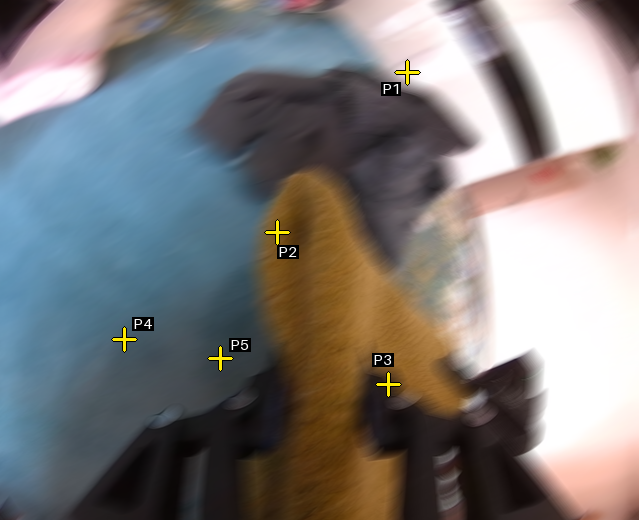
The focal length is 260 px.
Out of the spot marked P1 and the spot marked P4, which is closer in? The spot marked P4.
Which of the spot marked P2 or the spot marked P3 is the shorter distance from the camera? The spot marked P3.
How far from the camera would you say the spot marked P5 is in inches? ~8.5 inches.
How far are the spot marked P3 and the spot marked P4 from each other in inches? ~7.9 inches.
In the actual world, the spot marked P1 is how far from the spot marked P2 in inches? ~67.2 inches.
